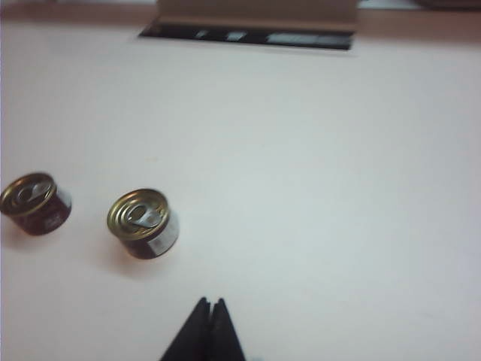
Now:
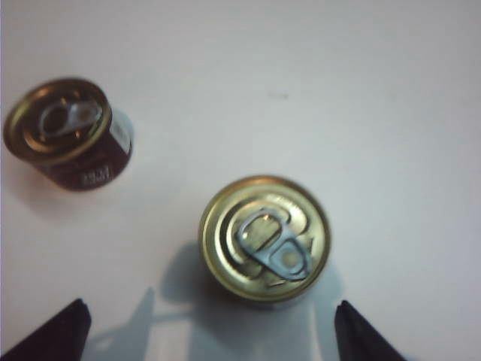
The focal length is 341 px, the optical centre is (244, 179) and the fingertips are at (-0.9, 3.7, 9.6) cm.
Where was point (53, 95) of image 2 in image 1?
[25, 182]
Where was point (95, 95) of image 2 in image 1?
[47, 178]
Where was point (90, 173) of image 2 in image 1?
[49, 219]
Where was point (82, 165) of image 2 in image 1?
[43, 214]
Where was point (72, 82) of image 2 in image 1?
[34, 175]
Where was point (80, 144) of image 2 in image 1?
[40, 202]
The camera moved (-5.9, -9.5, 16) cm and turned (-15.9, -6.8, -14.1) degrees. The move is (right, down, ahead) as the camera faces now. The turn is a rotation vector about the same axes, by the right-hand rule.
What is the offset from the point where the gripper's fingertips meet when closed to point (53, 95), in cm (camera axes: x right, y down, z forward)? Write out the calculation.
Same point in image 1: (25, 182)
Lens distortion: small
Corrected for the turn = (25, 182) rotated by (15.9, 6.8, 14.1) degrees = (85, 40)
Parallax in y = 40 - 95 = -55 px
Pixels from centre = 40 - 179 = -139 px
Depth = (focal length * move down - pixels from centre * move ahead) / parallax = (341 * (-9.5) - (-139) * 16) / (-55) = (-3239.5 - (-2224)) / (-55) = -1015.5 / (-55) = 18.5 cm
Right of the camera = (x - centre x) * depth / focal length = (53 - 244) * 18.5 / 341 = -10.4 cm
Down from the camera = (y - centre y) * depth / focal length = (95 - 179) * 18.5 / 341 = -4.6 cm
From the fingertips = (right, down, depth) - fingertips = (-10.4, -4.6, 18.5) - (-0.9, 3.7, 9.6) = (-9.5, -8.3, 8.9) cm
If I closed now, would that point be between the fingertips? no
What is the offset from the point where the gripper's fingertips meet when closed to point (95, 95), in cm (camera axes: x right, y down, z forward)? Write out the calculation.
Same point in image 1: (47, 178)
Lens distortion: small
Corrected for the turn = (47, 178) rotated by (15.9, 6.8, 14.1) degrees = (106, 40)
Parallax in y = 40 - 95 = -55 px
Pixels from centre = 40 - 179 = -139 px
Depth = (focal length * move down - pixels from centre * move ahead) / parallax = (341 * (-9.5) - (-139) * 16) / (-55) = (-3239.5 - (-2224)) / (-55) = -1015.5 / (-55) = 18.5 cm
Right of the camera = (x - centre x) * depth / focal length = (95 - 244) * 18.5 / 341 = -8.1 cm
Down from the camera = (y - centre y) * depth / focal length = (95 - 179) * 18.5 / 341 = -4.6 cm
From the fingertips = (right, down, depth) - fingertips = (-8.1, -4.6, 18.5) - (-0.9, 3.7, 9.6) = (-7.2, -8.3, 8.9) cm
If I closed now, would that point be between the fingertips? no
